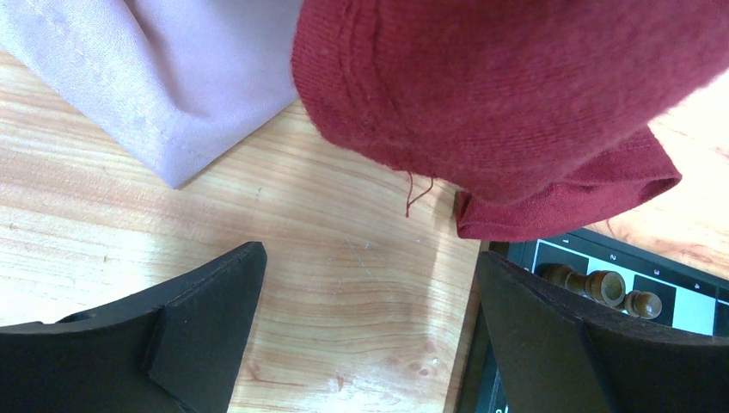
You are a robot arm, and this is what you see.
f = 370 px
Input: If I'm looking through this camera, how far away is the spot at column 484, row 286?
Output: That's 13.8 centimetres.
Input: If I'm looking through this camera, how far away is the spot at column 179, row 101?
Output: That's 12.7 centimetres.
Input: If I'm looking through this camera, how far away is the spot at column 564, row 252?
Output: That's 17.9 centimetres.
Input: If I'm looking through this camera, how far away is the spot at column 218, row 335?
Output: That's 10.7 centimetres.
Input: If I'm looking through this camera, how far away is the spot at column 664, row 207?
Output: That's 22.5 centimetres.
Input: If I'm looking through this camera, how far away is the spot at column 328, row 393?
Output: That's 15.7 centimetres.
